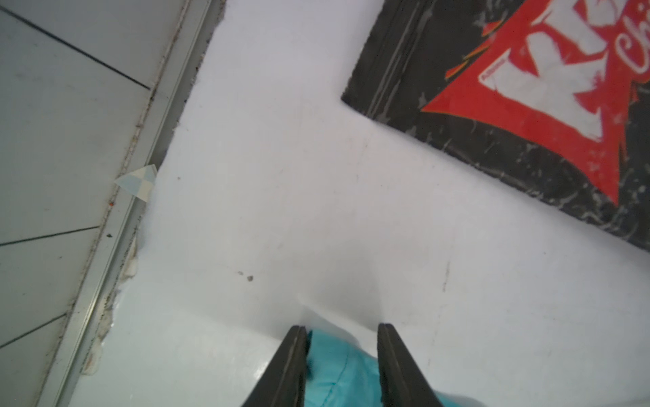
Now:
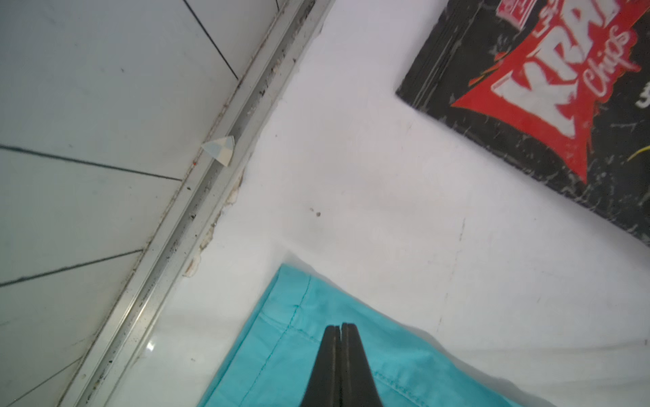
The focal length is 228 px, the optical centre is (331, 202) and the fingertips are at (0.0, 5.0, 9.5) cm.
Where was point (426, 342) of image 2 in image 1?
out of view
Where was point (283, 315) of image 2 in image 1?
out of view
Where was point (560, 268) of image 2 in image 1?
[578, 312]
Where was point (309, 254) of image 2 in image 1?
[242, 332]
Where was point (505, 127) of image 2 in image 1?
[501, 135]
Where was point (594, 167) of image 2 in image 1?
[629, 180]
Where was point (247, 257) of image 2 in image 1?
[161, 343]
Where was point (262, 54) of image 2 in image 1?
[177, 50]
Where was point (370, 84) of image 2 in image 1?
[304, 87]
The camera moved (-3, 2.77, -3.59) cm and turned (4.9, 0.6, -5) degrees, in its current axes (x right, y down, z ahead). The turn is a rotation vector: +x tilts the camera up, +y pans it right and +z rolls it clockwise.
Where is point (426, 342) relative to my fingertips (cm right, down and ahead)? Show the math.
Same point in image 1: out of view, so can't triangulate
Depth ≈ 12.9 cm
Right of the camera ≈ 5.3 cm
Down from the camera ≈ 7.4 cm
From the fingertips = (right, down, depth) − fingertips = (5.3, 7.4, 12.9) − (0.0, 5.0, 9.5) = (5.3, 2.4, 3.4) cm
Is that point where the fingertips would close? no
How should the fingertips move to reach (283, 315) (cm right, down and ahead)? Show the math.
Same point in image 1: out of view, so can't triangulate
Depth ≈ 12.4 cm
Right of the camera ≈ -2.6 cm
Down from the camera ≈ 5.7 cm
From the fingertips = (right, down, depth) − fingertips = (-2.6, 5.7, 12.4) − (0.0, 5.0, 9.5) = (-2.6, 0.7, 2.9) cm
Is that point where the fingertips would close? no
